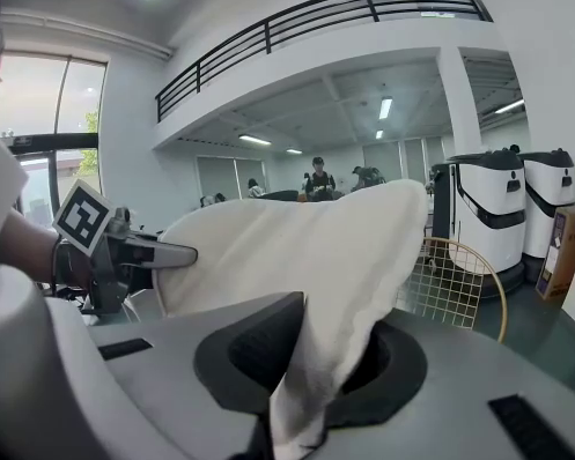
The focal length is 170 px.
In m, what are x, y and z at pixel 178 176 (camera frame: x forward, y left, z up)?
(4.210, 2.893, 1.334)

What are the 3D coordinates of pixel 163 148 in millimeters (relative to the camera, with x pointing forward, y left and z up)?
(3705, 3132, 1906)

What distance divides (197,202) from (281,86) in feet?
13.026

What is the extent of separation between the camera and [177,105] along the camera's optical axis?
292.4 cm

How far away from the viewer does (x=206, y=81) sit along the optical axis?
2.429 meters

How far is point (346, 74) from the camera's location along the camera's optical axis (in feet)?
6.369

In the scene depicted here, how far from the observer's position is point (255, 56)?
1.937 meters

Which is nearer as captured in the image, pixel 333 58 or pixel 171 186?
pixel 333 58

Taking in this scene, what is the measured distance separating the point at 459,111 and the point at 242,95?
2669 mm

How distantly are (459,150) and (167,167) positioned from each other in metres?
5.602

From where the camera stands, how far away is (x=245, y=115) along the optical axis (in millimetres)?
3241

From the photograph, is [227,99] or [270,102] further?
[270,102]

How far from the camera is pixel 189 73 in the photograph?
2.542 m

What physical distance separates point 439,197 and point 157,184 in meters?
5.235

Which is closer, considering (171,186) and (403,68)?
(403,68)

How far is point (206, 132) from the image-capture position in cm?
384.5

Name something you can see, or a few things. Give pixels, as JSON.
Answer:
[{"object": "fabric", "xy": [319, 364]}]

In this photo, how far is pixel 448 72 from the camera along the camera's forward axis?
92.0cm
